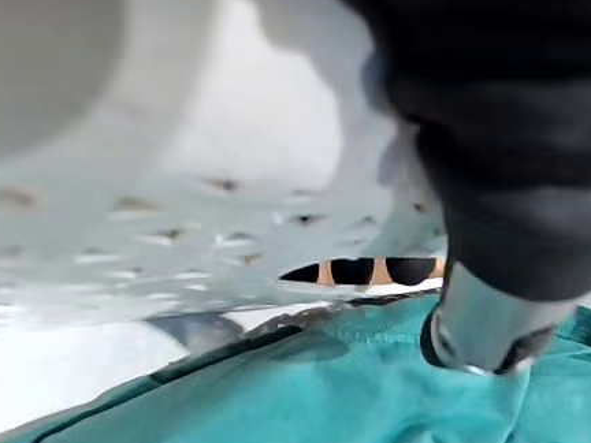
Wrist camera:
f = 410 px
In terms of distance from the camera, does the spot at (x=251, y=421) exceed the spot at (x=227, y=285)?
Yes.
Is the camera more than 0.07 m away from the spot at (x=345, y=382)?
Yes.
What's the depth of the spot at (x=18, y=390) in this frame?
0.156 m.
